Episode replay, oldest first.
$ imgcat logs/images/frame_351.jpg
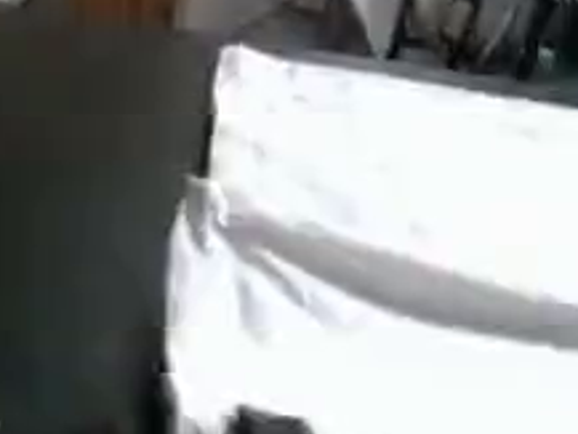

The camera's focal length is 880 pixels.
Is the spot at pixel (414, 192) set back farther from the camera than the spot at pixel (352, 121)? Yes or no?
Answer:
No
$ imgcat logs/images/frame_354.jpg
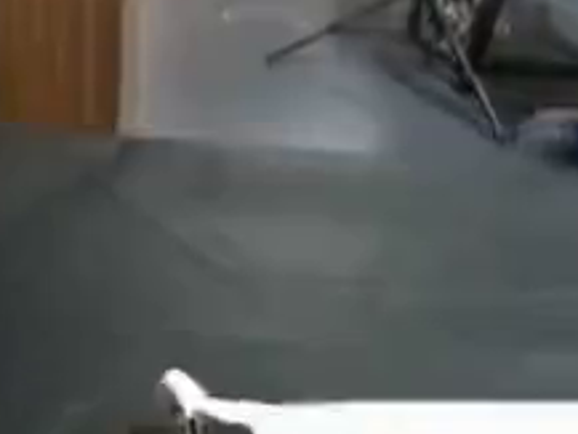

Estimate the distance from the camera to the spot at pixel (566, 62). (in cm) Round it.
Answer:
The spot at pixel (566, 62) sits about 272 centimetres away.
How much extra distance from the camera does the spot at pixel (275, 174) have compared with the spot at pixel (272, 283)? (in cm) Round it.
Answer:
6 centimetres farther.
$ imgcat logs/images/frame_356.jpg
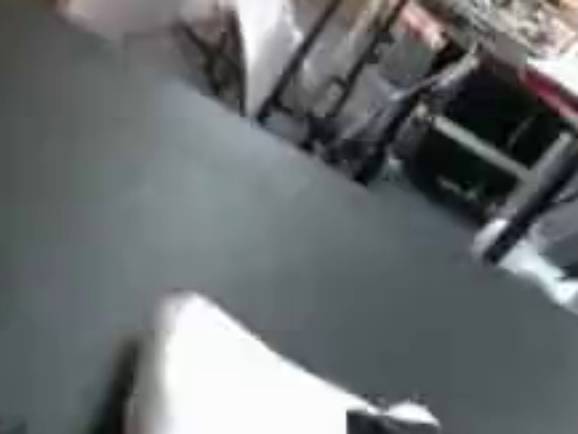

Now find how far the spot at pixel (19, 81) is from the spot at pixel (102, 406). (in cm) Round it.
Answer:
22 centimetres or so.
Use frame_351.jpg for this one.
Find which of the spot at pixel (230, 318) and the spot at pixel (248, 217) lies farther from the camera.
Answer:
I'd go with the spot at pixel (248, 217).
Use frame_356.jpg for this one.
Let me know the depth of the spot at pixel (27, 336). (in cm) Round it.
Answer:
28 centimetres from the camera.
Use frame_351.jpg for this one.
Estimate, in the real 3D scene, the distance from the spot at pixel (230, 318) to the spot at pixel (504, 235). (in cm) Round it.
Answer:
~15 centimetres
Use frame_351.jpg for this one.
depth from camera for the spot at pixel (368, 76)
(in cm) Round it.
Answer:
Around 52 centimetres.
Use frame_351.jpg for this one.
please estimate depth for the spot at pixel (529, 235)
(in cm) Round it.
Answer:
38 centimetres from the camera.
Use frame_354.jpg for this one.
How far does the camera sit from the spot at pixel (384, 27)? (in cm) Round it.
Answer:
Approximately 280 centimetres.
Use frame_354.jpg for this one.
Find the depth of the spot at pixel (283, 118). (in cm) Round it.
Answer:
The camera is 226 centimetres from the spot at pixel (283, 118).
